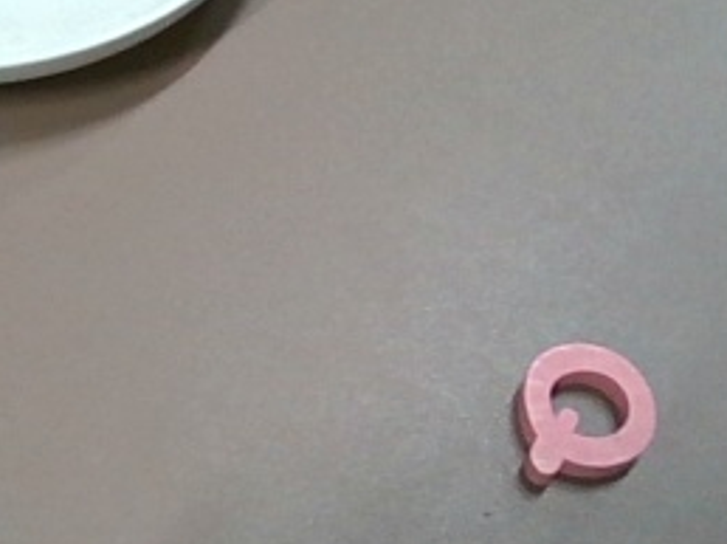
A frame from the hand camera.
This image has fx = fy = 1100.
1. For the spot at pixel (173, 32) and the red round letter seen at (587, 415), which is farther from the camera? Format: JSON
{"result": "spot at pixel (173, 32)"}
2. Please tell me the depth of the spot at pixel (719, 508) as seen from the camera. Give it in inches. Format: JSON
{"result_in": 10.8}
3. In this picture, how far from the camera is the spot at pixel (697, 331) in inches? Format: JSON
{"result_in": 11.8}
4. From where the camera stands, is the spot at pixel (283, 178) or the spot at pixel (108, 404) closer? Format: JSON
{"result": "spot at pixel (108, 404)"}
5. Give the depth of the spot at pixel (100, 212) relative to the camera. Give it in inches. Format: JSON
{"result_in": 11.6}
